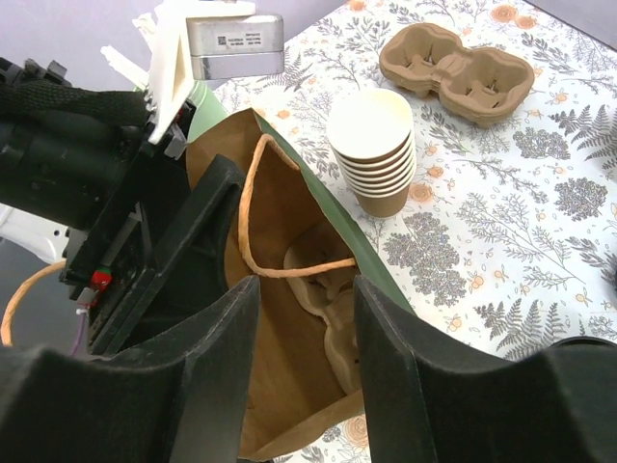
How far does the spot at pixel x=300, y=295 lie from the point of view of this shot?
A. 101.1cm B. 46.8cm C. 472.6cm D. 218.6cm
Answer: B. 46.8cm
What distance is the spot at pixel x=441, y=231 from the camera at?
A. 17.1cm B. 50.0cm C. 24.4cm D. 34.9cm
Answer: B. 50.0cm
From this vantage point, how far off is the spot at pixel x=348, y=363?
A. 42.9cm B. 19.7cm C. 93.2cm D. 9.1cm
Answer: A. 42.9cm
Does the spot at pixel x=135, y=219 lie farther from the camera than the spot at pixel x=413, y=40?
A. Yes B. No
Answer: B. No
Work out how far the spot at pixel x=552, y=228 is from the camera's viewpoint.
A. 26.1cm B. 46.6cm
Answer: B. 46.6cm
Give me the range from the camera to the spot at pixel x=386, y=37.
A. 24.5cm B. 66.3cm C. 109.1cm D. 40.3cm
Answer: B. 66.3cm
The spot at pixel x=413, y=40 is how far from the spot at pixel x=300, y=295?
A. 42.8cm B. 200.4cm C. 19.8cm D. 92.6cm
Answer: A. 42.8cm
